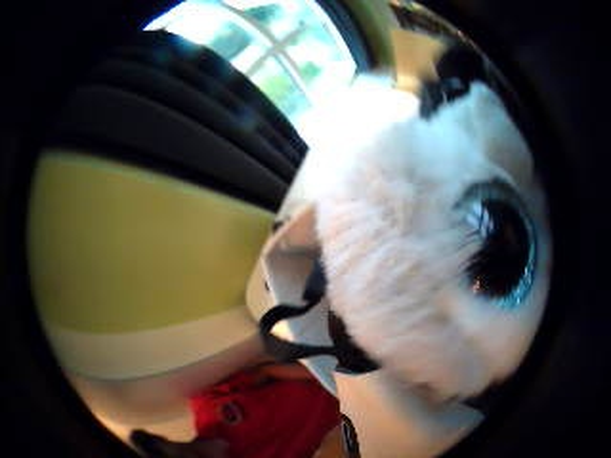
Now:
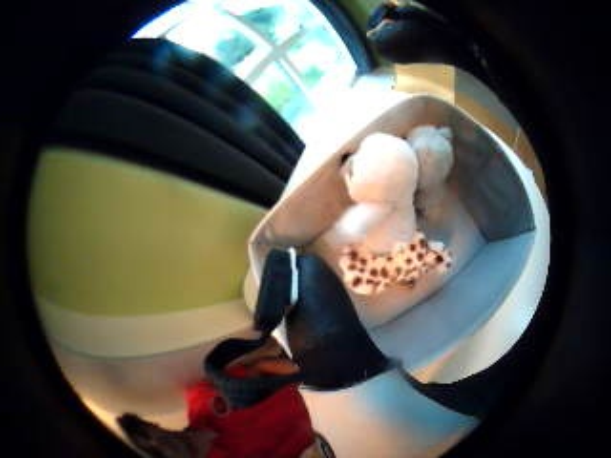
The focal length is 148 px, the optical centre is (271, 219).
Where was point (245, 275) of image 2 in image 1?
[248, 281]
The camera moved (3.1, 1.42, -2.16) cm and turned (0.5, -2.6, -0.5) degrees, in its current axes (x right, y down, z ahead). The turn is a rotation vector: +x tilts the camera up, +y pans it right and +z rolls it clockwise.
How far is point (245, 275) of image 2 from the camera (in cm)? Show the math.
Match in image 1: (248, 281)
Lens distortion: small
With the camera's turn undone = (248, 281) rotated by (-0.5, 2.6, 0.5) degrees = (254, 282)
Shift in x = 254 - 245 = 9 px, too small to triangulate
Depth ≈ 47.1 cm
